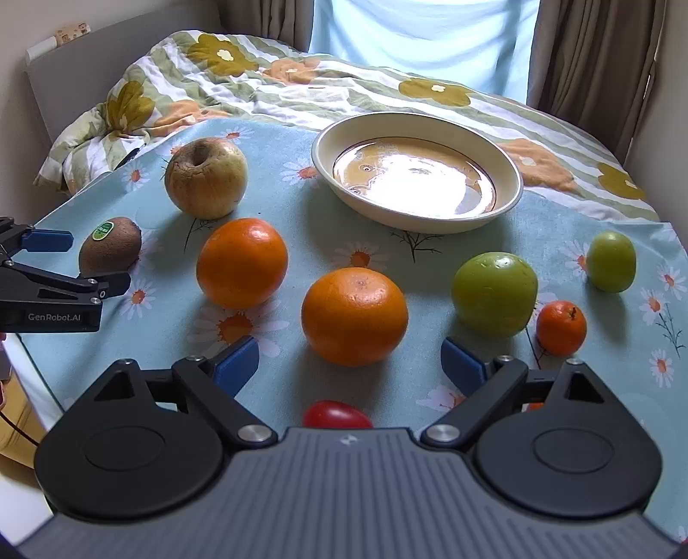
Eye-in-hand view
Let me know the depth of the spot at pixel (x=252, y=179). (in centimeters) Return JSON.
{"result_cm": 30.6}
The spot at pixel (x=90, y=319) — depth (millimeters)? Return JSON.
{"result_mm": 133}
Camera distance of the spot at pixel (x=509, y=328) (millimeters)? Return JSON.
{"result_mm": 170}
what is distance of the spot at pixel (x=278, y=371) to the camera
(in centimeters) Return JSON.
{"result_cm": 17.8}
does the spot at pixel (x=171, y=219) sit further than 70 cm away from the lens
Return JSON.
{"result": false}
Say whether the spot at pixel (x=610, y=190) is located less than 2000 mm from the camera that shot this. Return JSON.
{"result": true}
